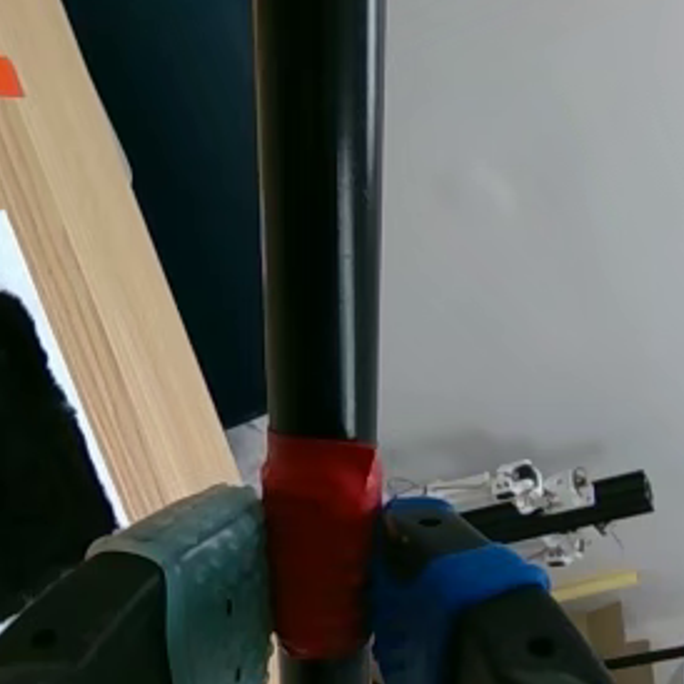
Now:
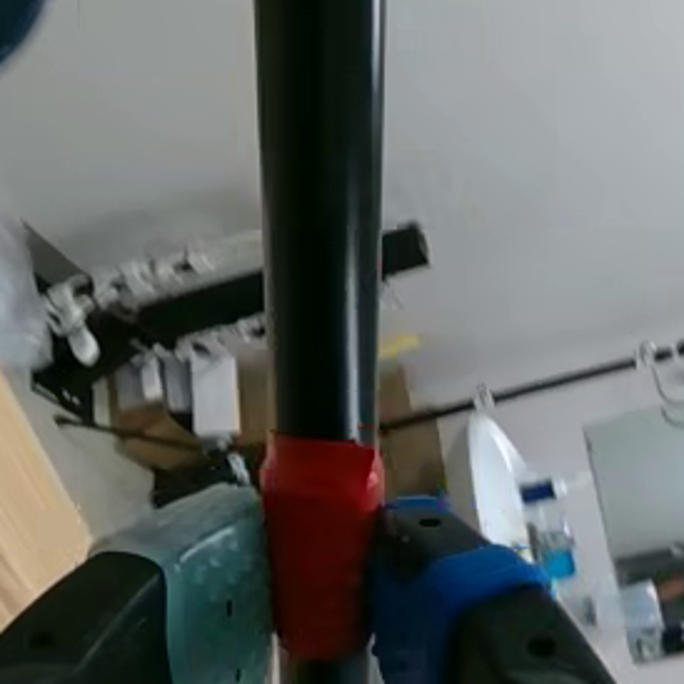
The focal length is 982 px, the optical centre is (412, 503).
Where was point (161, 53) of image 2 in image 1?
[418, 325]
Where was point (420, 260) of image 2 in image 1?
[646, 508]
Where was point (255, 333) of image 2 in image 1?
hidden
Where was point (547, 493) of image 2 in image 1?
out of view
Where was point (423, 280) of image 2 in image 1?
[645, 523]
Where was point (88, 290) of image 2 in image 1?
hidden
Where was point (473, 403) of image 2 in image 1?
out of view
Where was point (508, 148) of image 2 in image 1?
out of view
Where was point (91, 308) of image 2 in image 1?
hidden
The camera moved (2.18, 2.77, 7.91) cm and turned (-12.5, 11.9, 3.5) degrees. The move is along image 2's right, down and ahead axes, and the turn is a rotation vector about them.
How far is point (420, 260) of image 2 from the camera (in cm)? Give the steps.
Same point in image 1: (646, 508)
Lens distortion: small
With the camera's turn undone = (646, 508) rotated by (12.5, -11.9, -3.5) degrees = (433, 285)
Disparity in y = 285 − 260 = 25 px
Pixels from centre = 285 − 503 = -218 px
Depth = (focal length × move down − pixels from centre × move ahead) / disparity = (982 × 2.77 − (-218) × 7.91) / 25 = (2720.14 − (-1724.38)) / 25 = 4444.52 / 25 = 177.8 cm
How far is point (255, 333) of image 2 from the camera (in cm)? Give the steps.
Same point in image 1: hidden, so can't triangulate
Estimated depth ≈ 203.9 cm
